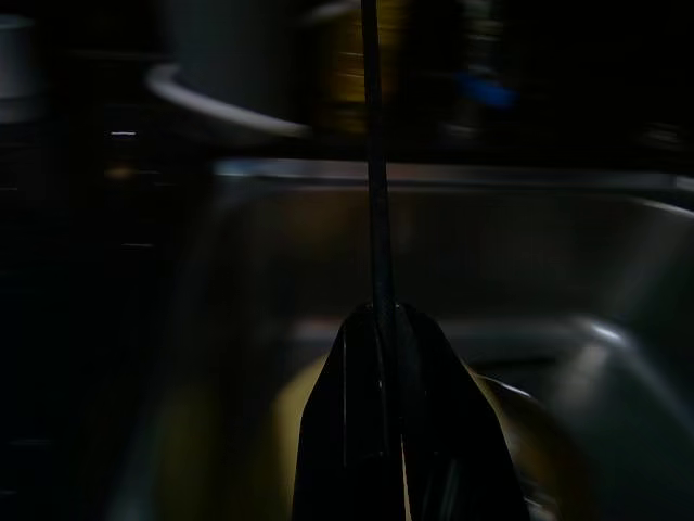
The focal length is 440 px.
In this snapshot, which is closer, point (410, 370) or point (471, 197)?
point (410, 370)

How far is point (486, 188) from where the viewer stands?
0.42 m

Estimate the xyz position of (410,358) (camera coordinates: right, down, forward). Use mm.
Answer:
(12, 19, 81)

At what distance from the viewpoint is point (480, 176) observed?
414 millimetres

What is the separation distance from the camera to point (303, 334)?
1.441 feet

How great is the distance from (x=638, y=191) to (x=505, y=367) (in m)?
0.23

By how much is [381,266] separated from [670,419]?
0.46 m

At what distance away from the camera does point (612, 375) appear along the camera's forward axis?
0.46 meters

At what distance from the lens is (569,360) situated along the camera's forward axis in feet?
1.58

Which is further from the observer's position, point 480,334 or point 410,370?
point 480,334

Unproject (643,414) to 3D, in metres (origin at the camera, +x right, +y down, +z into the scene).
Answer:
(0.288, 0.156, 0.427)

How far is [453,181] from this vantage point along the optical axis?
406 millimetres

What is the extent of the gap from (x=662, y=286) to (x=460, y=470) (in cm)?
48.2

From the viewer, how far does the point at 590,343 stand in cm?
49.5

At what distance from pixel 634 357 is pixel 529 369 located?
11.3 centimetres

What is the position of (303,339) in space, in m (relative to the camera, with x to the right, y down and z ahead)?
(-0.044, 0.084, 0.436)

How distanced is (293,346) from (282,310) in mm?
36

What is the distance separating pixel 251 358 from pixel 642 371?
1.305ft

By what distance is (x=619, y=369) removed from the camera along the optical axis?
46.6cm

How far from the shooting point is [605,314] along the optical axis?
1.622 ft

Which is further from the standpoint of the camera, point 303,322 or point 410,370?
point 303,322
